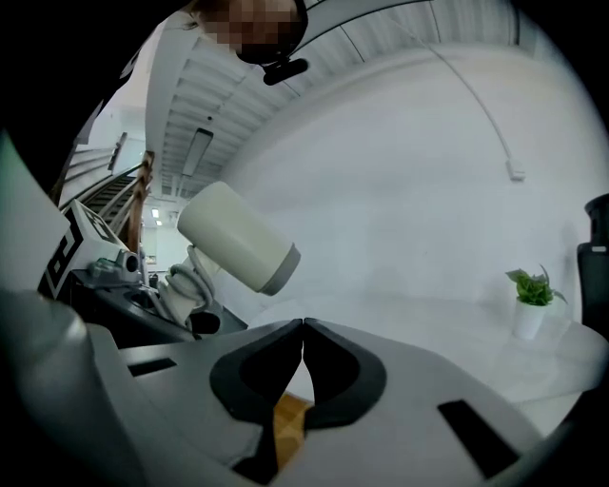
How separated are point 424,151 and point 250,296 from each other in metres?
1.99

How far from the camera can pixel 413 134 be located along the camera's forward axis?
598 mm

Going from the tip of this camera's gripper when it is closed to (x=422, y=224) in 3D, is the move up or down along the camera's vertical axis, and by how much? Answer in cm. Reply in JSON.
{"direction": "up", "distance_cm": 15.0}

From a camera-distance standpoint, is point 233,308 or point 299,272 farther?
point 233,308

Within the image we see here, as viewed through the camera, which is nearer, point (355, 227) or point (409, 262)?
point (409, 262)

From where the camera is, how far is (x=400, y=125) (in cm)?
64.4

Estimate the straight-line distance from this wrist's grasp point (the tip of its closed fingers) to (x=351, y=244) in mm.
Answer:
777

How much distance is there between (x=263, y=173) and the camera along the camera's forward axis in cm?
155.9

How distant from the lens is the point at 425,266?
564mm

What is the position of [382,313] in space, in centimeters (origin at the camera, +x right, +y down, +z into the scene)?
(40.4, 37.1, 67.1)

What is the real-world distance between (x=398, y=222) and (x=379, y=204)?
0.472 ft

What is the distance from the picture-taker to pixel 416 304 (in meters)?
0.56

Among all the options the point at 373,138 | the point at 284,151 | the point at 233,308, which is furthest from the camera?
the point at 233,308

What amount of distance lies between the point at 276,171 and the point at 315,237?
88.3 cm

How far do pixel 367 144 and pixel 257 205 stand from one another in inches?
49.44

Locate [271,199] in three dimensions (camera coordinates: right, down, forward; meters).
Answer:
(-0.348, -0.450, 1.393)

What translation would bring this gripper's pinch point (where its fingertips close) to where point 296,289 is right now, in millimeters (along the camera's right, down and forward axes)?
(-69, 308, 991)

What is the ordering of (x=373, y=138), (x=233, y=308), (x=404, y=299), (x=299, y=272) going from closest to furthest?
1. (x=404, y=299)
2. (x=373, y=138)
3. (x=299, y=272)
4. (x=233, y=308)

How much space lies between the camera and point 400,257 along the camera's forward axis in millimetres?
651

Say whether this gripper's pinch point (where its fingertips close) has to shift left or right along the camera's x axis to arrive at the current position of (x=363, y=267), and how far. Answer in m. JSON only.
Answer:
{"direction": "right", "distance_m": 0.327}

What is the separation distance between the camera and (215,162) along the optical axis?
2519 mm

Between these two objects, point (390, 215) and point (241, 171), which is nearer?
point (390, 215)

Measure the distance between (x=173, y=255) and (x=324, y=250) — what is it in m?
5.66

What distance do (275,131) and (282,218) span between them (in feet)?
3.92

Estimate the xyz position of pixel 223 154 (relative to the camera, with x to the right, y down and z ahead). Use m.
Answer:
(-1.624, -1.749, 2.320)

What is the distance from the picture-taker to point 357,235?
813 millimetres

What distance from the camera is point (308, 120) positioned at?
45.03 inches
